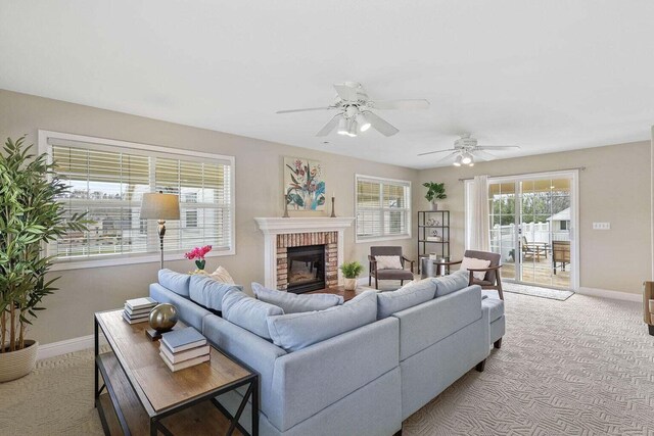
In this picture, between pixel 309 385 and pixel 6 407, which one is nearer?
pixel 309 385

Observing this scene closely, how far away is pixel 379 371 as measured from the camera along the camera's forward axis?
1.82 metres

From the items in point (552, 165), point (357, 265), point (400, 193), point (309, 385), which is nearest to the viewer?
point (309, 385)

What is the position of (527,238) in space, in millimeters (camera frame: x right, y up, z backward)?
(3940, -401, -6098)

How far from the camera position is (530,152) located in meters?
5.70

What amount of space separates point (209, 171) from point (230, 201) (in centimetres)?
50

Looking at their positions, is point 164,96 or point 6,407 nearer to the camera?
point 6,407

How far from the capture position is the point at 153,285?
2916mm

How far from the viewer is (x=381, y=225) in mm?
6930

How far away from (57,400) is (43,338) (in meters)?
1.03

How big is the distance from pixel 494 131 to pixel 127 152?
15.3 ft

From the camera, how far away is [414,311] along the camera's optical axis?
2.11 m

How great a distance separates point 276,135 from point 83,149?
2.26m

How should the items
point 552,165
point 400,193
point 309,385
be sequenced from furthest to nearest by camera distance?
point 400,193
point 552,165
point 309,385

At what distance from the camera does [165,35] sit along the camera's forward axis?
6.74 ft

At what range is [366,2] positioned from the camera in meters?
1.74

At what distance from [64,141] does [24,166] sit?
423 millimetres

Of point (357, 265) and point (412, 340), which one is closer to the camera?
point (412, 340)

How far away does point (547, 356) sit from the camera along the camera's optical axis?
10.1 ft

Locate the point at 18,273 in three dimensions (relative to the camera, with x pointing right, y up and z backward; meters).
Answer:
(-2.55, -0.46, -2.57)

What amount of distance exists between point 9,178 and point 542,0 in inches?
155

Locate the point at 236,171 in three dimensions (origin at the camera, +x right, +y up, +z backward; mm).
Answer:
(-1308, 680, -4496)

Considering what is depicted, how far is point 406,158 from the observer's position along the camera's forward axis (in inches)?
248
